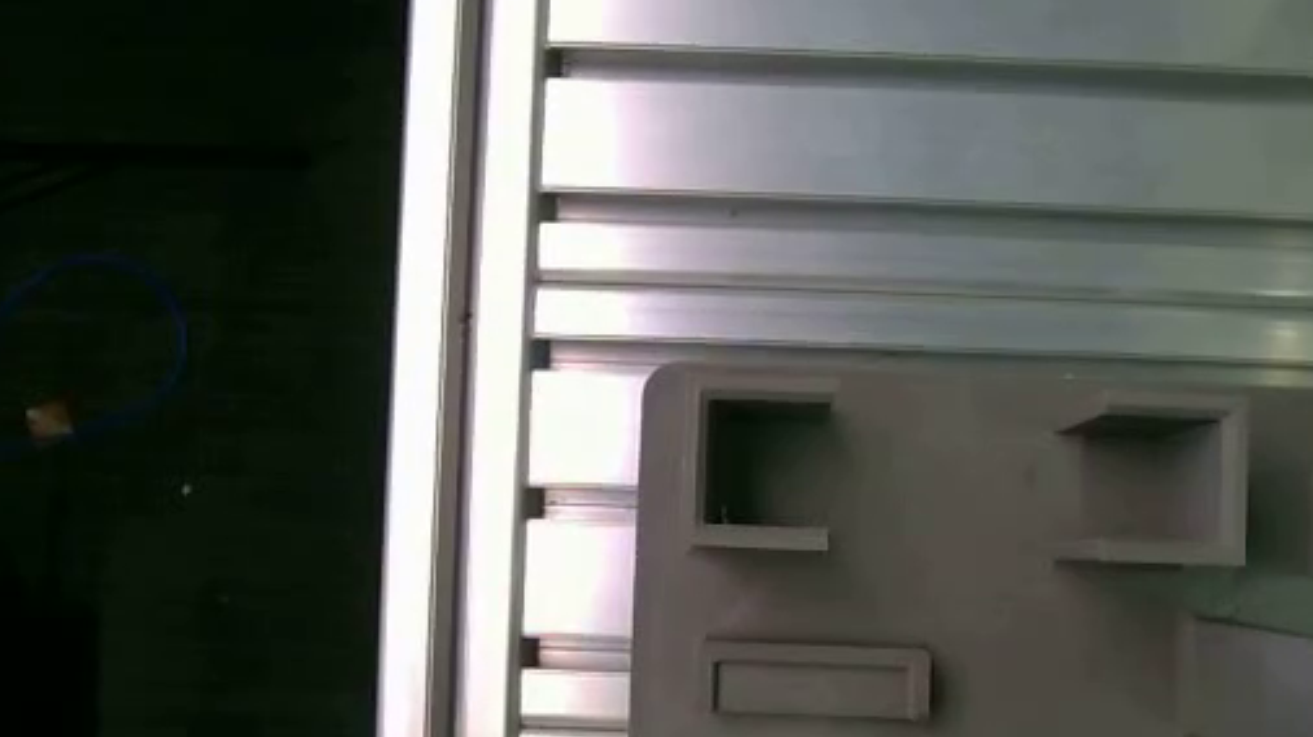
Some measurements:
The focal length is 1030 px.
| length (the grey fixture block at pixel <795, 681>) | 5.5 centimetres |
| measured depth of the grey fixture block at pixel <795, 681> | 25.7 centimetres |
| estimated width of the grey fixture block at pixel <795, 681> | 1.8 centimetres |
